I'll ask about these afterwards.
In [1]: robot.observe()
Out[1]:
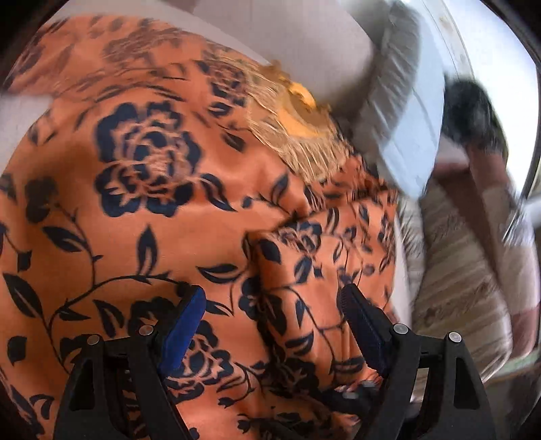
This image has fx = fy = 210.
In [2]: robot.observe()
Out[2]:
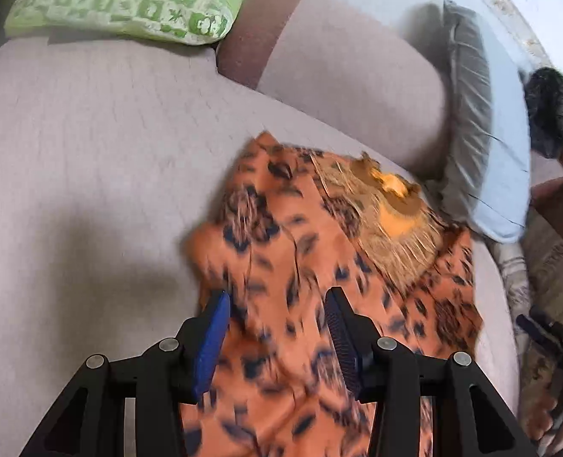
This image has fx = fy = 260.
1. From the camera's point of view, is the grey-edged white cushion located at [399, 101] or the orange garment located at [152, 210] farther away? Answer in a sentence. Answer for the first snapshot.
The grey-edged white cushion is further.
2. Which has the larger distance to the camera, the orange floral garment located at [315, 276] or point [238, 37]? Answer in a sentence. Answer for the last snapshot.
Point [238, 37] is deeper.
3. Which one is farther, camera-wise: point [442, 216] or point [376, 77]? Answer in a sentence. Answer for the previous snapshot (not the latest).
Point [442, 216] is further.
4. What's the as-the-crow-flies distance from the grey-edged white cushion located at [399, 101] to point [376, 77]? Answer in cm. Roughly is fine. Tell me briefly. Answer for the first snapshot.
About 7 centimeters apart.
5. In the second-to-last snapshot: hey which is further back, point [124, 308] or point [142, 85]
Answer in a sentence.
Point [142, 85] is further away.
